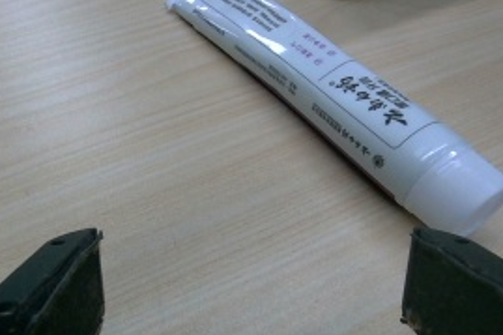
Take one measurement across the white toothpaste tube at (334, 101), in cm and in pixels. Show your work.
Real size: about 2.9 cm
Opposite edges: (314, 125), (364, 67)
Size in the image = sqrt((364 - 314)^2 + (125 - 67)^2) = 77 px
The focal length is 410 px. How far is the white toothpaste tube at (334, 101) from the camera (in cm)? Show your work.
Depth = focal length * real size / size in the image = 410 * 2.9 / 77 = 15.4 cm
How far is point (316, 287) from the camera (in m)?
0.136
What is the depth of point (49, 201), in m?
0.155
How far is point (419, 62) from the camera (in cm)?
21.0
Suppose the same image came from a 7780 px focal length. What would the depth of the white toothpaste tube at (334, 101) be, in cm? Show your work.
Depth = focal length * real size / size in the image = 7780 * 2.9 / 77 = 293.0 cm
